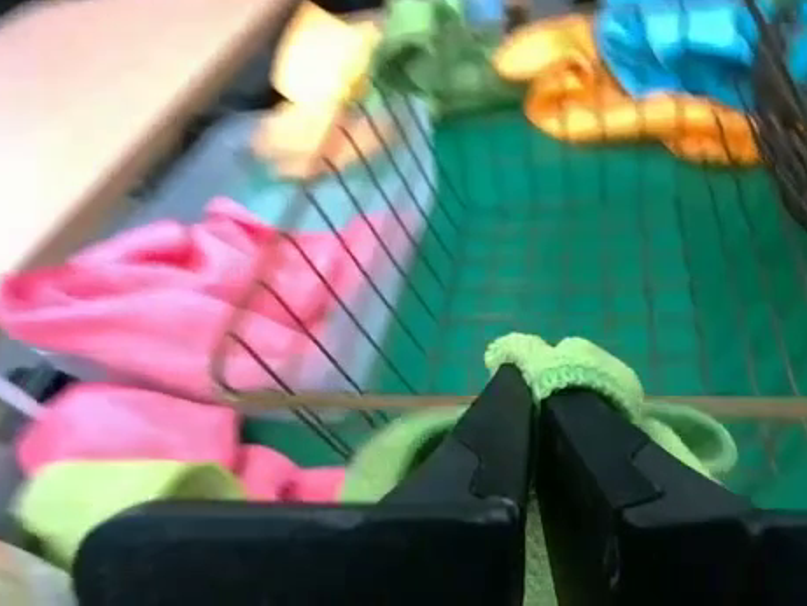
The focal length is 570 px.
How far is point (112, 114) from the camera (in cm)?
67.5
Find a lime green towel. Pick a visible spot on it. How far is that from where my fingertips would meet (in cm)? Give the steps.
Where the fingertips would meet: at (514, 395), depth ~ 11.0 cm
Lime green towel: at (431, 60), depth ~ 48.7 cm
Ahead = object depth - fingertip depth = 48.7 - 11.0 = 37.7 cm
Right of the fingertips ~ -3.6 cm
Down from the fingertips ~ -22.2 cm
Straight-line distance = sqrt(ahead**2 + right**2 + down**2) = sqrt(37.7**2 + (-3.6)**2 + (-22.2)**2) = 43.9 cm
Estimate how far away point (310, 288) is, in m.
0.36
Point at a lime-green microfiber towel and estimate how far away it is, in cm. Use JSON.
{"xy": [571, 363], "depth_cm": 9.8}
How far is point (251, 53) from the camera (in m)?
0.82
